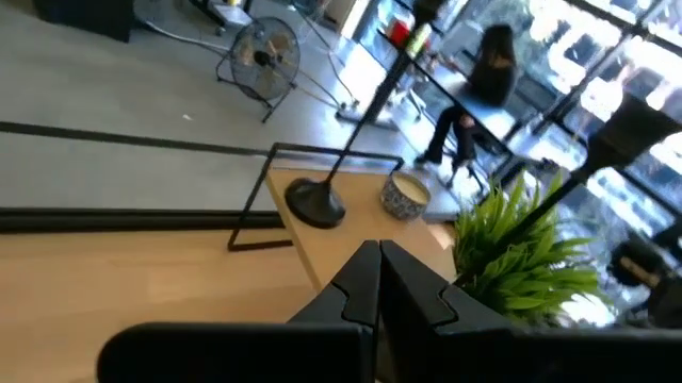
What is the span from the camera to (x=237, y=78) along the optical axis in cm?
251.9

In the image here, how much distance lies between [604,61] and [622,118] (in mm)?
3595

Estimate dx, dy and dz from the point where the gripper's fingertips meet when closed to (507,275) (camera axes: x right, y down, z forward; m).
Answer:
(0.109, 0.039, 0.140)

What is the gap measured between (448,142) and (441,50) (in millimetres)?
1186

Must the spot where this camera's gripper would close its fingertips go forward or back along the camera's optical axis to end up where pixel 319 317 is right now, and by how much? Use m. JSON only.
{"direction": "back", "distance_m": 0.050}

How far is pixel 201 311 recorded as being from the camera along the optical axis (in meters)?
0.38

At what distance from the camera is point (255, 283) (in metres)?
0.44

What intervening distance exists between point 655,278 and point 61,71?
8.073 ft

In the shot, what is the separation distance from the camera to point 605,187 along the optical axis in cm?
284.5

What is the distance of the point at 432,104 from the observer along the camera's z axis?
3.98 meters

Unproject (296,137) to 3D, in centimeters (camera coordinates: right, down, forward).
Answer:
(-34.0, -41.0, 247.1)

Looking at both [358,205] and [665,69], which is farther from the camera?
[665,69]

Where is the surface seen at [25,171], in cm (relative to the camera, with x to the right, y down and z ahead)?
(-122.8, -8.9, 131.3)

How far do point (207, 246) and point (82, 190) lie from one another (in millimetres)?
1275

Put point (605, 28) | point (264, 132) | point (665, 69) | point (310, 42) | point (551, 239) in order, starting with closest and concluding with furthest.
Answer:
point (551, 239), point (264, 132), point (665, 69), point (605, 28), point (310, 42)

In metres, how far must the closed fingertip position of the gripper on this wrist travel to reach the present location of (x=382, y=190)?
0.33

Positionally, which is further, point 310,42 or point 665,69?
point 310,42

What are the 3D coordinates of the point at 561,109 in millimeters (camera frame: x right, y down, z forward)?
(1956, -777, 3085)

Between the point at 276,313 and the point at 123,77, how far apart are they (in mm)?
2193

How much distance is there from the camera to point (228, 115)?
226.2 centimetres

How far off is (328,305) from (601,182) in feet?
11.60

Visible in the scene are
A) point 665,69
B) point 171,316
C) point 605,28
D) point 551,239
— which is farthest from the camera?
point 605,28

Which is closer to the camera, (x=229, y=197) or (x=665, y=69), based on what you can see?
(x=229, y=197)

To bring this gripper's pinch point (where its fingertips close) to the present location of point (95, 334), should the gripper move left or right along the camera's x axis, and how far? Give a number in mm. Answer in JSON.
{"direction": "left", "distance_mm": 242}

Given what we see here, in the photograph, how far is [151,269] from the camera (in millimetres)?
388

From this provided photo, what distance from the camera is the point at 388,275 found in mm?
84

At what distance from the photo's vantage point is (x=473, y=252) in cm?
26.2
